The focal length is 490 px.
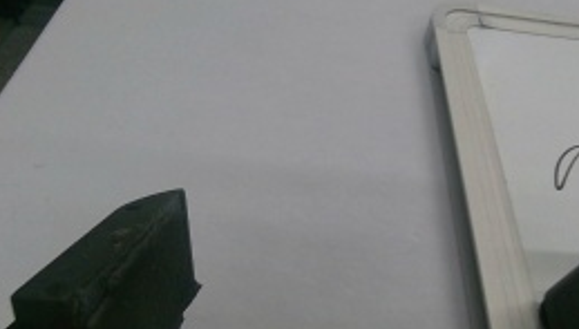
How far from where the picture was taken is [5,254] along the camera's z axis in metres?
0.155

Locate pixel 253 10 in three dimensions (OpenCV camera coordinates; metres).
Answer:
(-0.016, -0.074, 0.246)

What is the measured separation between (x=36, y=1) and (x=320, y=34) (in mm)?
1273

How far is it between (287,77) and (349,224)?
7.9 cm

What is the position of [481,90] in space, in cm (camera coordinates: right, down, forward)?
(8.1, -3.1, 19.9)

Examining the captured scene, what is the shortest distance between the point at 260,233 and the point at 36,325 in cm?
10.2

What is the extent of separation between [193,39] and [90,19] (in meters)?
0.046

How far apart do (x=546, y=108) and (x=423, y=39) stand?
7.0 cm

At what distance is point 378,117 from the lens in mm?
202

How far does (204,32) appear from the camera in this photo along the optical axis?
232 mm

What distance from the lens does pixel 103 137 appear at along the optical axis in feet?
0.615

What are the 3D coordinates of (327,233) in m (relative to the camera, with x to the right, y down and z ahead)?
(0.013, 0.024, 0.163)

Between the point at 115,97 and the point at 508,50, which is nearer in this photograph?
the point at 115,97

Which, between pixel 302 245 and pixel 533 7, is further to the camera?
pixel 533 7

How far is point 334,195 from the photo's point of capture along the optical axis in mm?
174

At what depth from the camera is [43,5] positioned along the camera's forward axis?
1.287 m

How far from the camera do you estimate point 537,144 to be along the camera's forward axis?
0.612 feet

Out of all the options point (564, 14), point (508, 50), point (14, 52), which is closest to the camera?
point (508, 50)

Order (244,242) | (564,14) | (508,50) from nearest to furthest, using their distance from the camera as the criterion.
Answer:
(244,242) → (508,50) → (564,14)

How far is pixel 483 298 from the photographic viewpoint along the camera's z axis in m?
0.136

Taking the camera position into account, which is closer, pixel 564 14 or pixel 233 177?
pixel 233 177

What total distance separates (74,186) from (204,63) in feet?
0.252

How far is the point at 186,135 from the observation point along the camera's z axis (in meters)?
0.190
